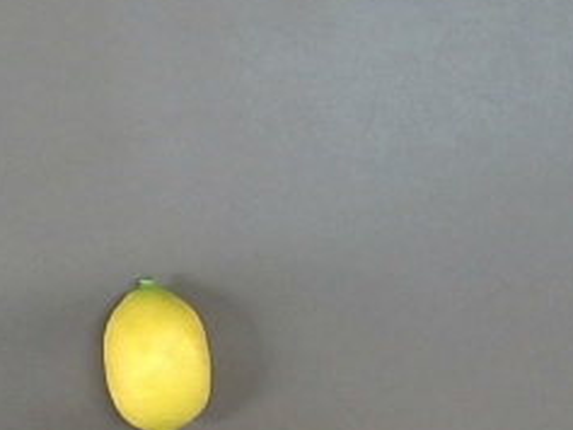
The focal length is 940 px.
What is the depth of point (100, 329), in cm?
58.8
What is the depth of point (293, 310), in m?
0.58
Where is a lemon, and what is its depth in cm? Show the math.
Location: (153, 336)
Edges: (105, 357), (209, 357)
Span in the image = 209 - 105 = 104 px
Physical span ≈ 6.1 cm
Depth = focal length · physical span / span in the image = 940 · 6.1 / 104 = 55.1 cm
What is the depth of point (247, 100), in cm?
56.3
